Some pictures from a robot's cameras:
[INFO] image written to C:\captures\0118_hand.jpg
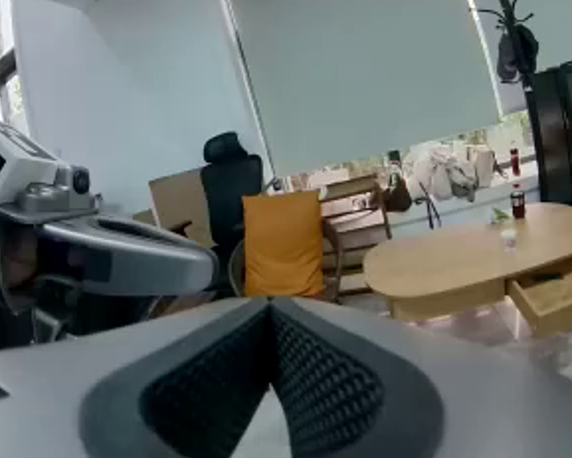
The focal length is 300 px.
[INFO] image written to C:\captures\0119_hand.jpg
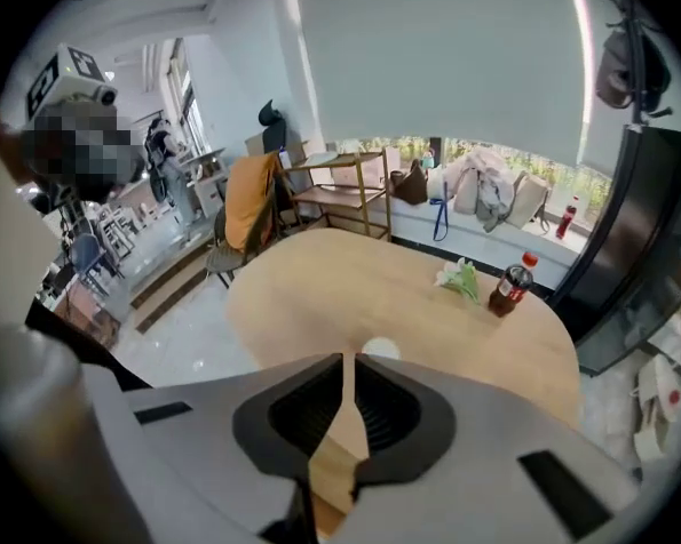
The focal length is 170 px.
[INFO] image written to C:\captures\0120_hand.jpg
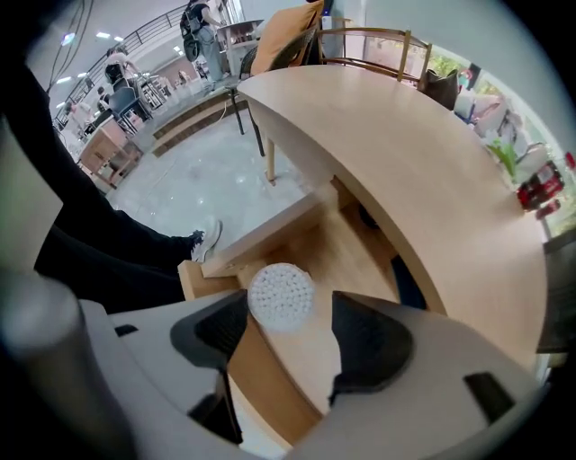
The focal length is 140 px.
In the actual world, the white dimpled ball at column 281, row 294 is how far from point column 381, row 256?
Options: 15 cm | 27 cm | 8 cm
15 cm

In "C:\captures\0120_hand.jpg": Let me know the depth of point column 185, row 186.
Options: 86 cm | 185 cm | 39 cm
86 cm

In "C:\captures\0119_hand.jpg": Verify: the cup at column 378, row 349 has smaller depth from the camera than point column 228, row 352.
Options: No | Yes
Yes

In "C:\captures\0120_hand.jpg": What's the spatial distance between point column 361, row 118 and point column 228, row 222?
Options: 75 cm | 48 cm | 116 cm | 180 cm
75 cm

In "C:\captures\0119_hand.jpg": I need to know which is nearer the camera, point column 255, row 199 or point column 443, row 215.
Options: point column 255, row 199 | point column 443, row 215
point column 255, row 199

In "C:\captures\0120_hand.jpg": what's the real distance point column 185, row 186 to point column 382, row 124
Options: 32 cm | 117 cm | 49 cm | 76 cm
117 cm

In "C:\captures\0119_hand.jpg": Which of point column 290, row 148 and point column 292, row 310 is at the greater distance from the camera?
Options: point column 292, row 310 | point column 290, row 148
point column 290, row 148

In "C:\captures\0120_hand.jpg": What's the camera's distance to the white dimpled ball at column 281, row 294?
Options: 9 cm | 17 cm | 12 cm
9 cm

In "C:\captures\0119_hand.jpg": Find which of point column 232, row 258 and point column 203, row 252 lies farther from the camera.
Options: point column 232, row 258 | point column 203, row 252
point column 203, row 252

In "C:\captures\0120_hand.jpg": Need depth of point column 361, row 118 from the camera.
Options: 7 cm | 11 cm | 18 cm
11 cm

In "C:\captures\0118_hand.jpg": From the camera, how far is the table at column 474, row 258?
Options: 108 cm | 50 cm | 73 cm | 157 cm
108 cm

